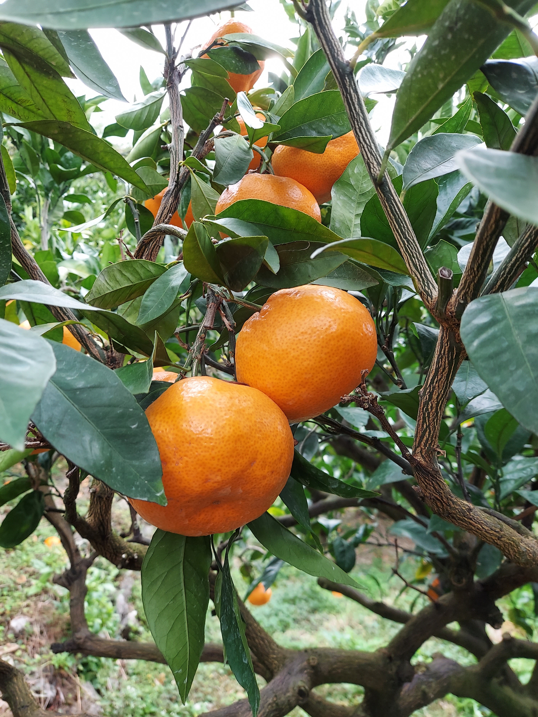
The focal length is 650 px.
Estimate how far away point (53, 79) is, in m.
0.314
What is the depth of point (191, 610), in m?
0.288
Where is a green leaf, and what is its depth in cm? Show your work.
Pixel: (177, 601)
Edge pixels: (174, 533), (183, 703)
Apparent size = sqrt((183 - 174)^2 + (703 - 533)^2) = 170 px
True size: about 7.5 cm
Depth = focal length * true size / apparent size = 650 * 7.5 / 170 = 28.7 cm
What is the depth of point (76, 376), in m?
0.231
